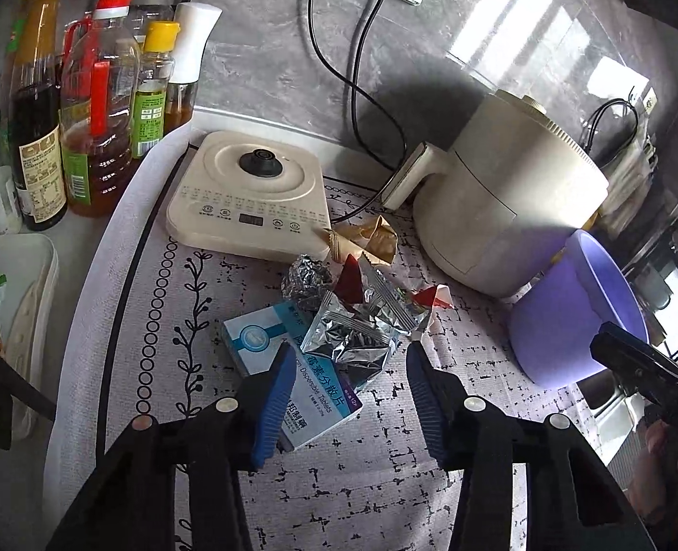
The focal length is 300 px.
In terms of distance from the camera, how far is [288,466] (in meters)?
0.172

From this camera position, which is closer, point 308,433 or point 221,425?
point 221,425

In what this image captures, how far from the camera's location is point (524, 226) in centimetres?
30.9

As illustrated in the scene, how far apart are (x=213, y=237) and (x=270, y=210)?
7.4 centimetres

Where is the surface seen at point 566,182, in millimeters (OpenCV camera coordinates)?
(265, -109, 259)

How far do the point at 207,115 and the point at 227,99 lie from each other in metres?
0.037

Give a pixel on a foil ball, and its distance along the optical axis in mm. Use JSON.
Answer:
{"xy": [304, 277], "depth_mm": 247}

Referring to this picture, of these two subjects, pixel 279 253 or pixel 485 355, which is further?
pixel 485 355

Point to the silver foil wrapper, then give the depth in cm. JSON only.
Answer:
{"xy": [350, 331], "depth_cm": 21.9}

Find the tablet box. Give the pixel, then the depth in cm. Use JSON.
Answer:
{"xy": [313, 400], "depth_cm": 19.2}

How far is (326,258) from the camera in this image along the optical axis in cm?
29.0

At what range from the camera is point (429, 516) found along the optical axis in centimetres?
17.3

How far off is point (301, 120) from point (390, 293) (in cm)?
31.2

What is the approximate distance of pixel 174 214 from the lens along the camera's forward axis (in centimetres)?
24.0

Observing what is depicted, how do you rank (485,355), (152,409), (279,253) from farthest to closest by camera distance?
(485,355), (279,253), (152,409)

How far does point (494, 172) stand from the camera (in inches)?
11.79

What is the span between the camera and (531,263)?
0.349 metres

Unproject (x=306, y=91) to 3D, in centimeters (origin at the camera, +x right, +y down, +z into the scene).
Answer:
(-4.8, -26.3, 36.5)

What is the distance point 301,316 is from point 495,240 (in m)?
0.256

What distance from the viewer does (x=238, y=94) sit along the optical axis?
0.348 meters
